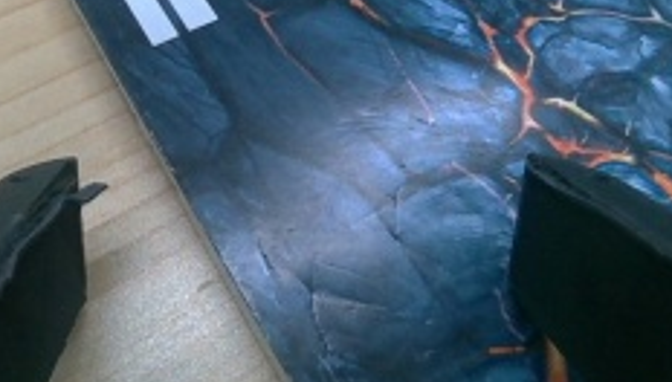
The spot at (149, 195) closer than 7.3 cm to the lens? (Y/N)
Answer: N
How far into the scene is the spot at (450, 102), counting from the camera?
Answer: 12 cm
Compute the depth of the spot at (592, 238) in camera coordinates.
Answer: 8 cm
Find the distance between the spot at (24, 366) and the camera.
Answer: 7 cm
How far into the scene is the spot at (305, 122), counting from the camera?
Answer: 12 cm
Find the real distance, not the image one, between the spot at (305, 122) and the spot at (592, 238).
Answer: 5 cm
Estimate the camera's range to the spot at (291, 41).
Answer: 12 cm
